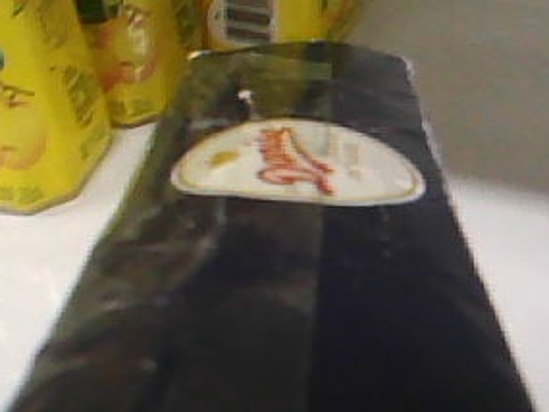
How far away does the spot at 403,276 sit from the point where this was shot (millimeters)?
91 mm.

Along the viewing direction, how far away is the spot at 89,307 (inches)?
3.4 in.

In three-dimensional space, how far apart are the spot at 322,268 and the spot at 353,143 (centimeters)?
3.9 cm.

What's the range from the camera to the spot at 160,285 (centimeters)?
8.7 cm.

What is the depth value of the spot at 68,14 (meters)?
0.329 m.

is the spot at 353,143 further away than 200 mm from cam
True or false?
False.

